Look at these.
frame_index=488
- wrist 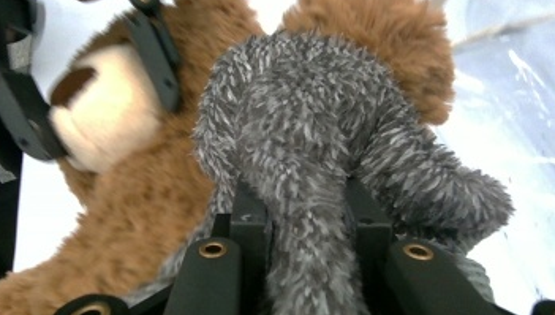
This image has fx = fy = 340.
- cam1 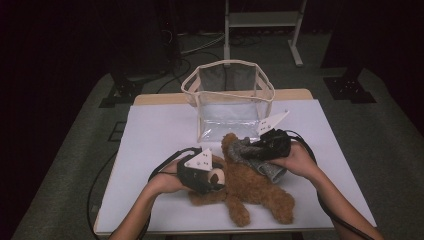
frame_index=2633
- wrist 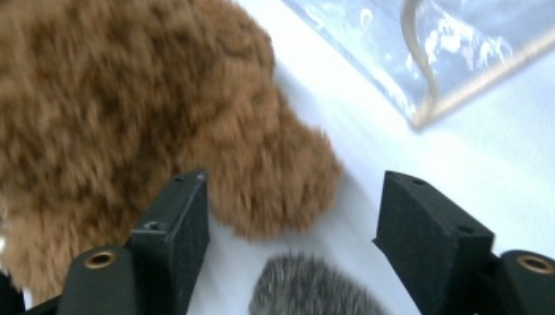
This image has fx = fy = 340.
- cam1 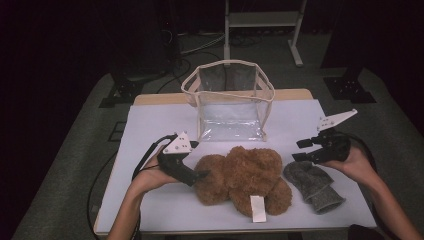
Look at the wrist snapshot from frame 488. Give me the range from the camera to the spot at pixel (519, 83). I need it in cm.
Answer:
About 27.6 centimetres.
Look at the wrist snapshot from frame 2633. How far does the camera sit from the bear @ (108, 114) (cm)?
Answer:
About 14.9 centimetres.
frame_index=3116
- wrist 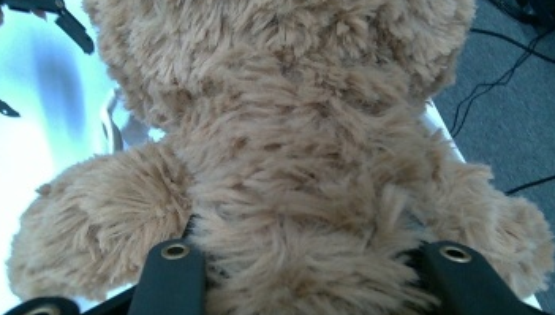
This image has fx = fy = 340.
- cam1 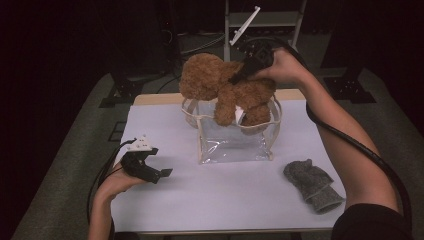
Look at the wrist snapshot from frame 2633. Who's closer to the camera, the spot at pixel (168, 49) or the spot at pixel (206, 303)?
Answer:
The spot at pixel (168, 49).
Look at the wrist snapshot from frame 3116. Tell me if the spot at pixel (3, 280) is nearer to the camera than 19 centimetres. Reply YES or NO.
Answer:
NO.
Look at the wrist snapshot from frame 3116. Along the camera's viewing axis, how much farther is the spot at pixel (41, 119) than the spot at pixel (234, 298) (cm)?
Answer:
About 32.6 centimetres.
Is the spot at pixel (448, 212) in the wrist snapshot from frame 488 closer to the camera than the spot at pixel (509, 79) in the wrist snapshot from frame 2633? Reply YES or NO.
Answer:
YES.
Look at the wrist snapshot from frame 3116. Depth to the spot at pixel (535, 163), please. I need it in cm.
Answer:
About 119.2 centimetres.
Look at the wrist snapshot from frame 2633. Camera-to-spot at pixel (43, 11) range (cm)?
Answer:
About 13.6 centimetres.
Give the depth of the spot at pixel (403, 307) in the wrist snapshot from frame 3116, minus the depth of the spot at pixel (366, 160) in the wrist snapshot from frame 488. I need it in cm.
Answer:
-3.7 centimetres.
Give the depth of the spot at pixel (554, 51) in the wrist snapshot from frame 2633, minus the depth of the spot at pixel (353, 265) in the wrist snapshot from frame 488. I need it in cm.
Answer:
19.4 centimetres.
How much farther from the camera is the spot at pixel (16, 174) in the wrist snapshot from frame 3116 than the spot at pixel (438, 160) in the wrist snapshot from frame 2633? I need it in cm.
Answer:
13.3 centimetres.
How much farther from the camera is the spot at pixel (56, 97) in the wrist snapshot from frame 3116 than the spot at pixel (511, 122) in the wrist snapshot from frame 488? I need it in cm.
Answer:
14.6 centimetres.
